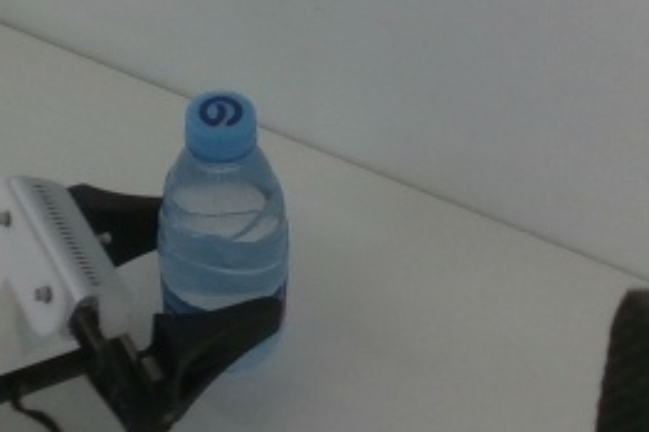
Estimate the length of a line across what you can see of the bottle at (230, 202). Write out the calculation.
Real size ≈ 5.4 cm
Endpoints: (164, 202), (282, 202)
Apparent size = 282 - 164 = 118 px
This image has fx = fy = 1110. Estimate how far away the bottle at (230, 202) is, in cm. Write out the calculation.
Depth = focal length · real size / apparent size = 1110 · 5.4 / 118 = 50.8 cm
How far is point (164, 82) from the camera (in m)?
0.74
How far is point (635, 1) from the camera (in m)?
0.52
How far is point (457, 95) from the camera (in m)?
0.61
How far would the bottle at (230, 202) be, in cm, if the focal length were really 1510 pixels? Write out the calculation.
Depth = focal length · real size / apparent size = 1510 · 5.4 / 118 = 69.1 cm
